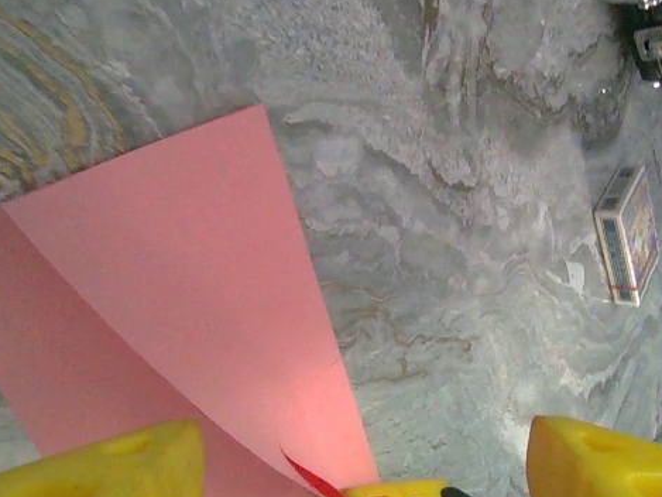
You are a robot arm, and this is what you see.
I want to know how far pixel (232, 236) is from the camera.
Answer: Roughly 17.4 centimetres
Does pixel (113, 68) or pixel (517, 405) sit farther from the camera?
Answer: Pixel (517, 405)
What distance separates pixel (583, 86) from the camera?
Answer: Roughly 35.0 centimetres
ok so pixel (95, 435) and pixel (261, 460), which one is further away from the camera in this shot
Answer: Pixel (261, 460)
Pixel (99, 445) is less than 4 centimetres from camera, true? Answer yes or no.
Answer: No
